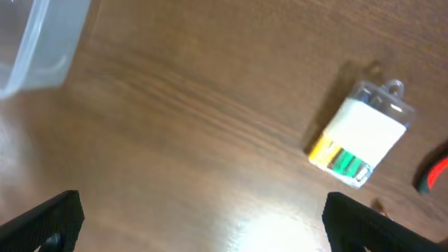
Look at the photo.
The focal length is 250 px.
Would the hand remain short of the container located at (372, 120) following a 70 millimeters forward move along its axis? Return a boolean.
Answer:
true
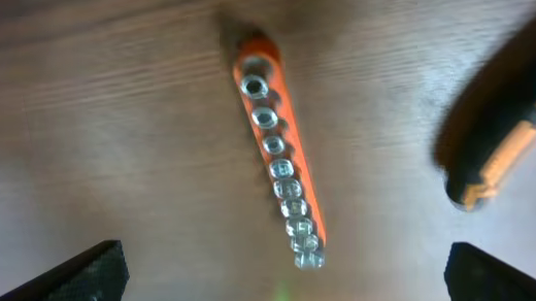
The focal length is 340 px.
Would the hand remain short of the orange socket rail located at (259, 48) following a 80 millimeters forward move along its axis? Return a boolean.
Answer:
false
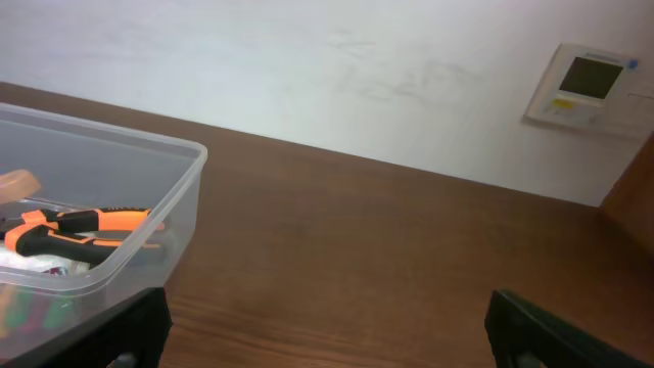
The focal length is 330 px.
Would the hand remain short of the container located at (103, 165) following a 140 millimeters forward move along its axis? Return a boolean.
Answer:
true
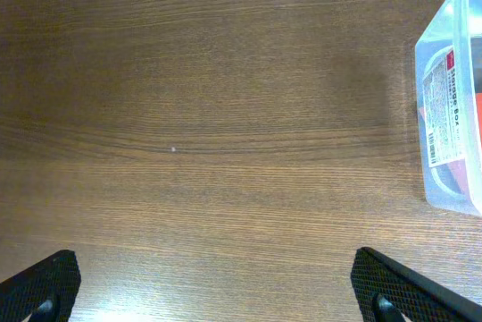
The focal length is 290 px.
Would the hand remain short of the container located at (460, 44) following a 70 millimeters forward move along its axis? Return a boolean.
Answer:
true
